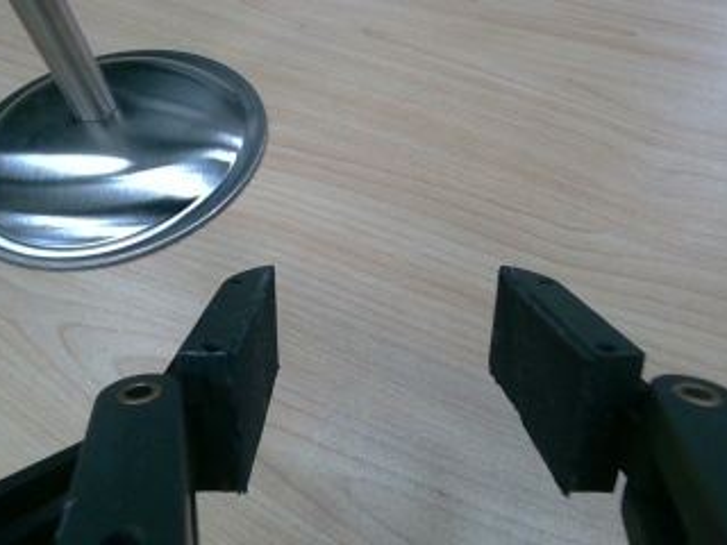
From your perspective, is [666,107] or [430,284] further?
[666,107]

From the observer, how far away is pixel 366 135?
0.768ft

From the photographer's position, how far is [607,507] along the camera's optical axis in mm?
145

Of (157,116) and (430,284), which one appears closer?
(430,284)

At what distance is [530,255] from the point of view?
0.20 m

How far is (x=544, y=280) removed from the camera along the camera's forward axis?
0.10 m

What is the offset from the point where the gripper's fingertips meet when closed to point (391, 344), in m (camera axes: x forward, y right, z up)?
(0.061, 0.005, -0.019)

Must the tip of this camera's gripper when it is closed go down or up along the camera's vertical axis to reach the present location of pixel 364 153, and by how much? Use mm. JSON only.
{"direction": "up", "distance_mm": 61}

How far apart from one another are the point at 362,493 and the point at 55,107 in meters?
0.22

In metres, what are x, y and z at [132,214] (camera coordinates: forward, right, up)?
(0.201, -0.096, 0.024)

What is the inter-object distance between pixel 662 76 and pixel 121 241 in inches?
10.77

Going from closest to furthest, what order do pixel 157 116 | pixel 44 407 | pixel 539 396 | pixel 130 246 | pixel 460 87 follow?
pixel 539 396, pixel 44 407, pixel 130 246, pixel 157 116, pixel 460 87

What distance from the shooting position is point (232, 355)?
0.231ft

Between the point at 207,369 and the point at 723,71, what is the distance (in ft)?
1.00

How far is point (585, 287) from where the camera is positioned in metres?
0.19

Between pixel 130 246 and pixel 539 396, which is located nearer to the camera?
pixel 539 396

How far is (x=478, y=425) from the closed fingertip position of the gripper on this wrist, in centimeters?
7.0

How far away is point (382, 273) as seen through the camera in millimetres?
191

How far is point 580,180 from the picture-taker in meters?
0.22

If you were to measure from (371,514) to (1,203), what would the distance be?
19.7cm

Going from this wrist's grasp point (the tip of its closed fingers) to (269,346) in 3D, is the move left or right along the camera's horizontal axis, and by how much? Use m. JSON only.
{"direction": "left", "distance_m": 0.023}

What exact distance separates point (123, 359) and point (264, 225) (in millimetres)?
74

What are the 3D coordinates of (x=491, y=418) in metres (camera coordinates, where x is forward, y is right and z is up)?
(0.159, 0.041, -0.047)

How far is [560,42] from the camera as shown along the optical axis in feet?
0.91

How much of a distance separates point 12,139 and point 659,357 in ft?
0.93

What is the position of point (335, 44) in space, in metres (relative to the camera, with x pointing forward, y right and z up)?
(0.276, -0.016, 0.128)

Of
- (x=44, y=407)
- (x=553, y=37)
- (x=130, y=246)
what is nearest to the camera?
(x=44, y=407)
